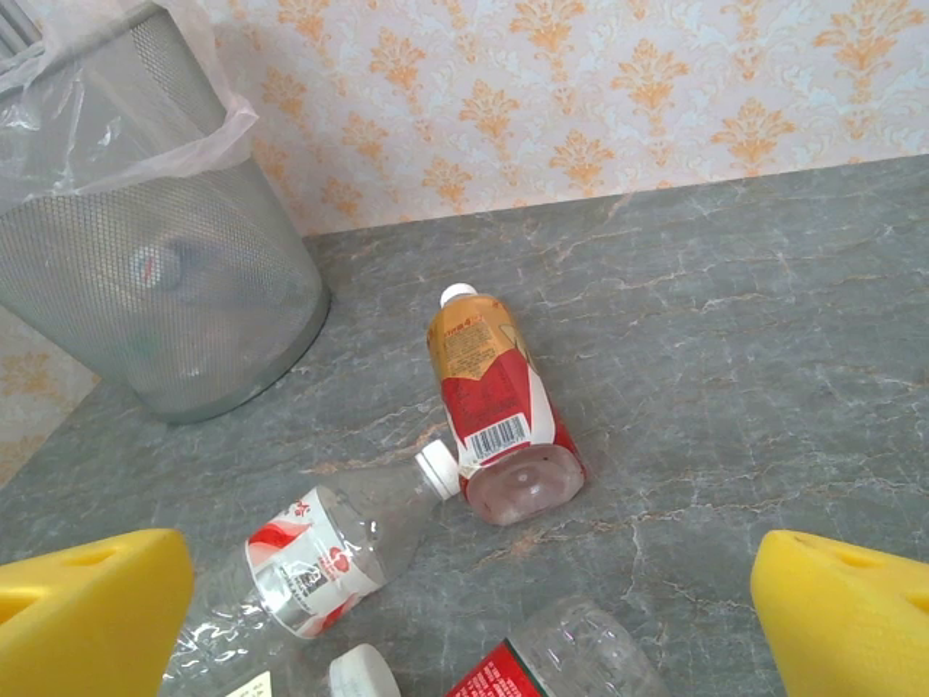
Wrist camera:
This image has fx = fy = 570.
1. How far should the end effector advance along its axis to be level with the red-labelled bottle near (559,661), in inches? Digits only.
2.9
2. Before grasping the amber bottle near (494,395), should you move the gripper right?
Yes
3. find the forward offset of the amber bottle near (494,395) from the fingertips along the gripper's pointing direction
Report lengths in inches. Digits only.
7.9
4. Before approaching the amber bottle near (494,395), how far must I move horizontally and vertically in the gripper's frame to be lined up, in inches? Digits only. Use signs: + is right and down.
0.5, 3.5
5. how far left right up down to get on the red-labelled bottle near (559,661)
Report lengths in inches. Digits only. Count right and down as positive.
1.3, 5.2
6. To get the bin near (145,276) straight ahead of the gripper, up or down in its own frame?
down
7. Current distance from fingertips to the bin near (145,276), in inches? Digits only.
15.8
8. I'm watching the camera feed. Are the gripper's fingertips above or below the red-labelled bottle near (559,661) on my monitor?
Above
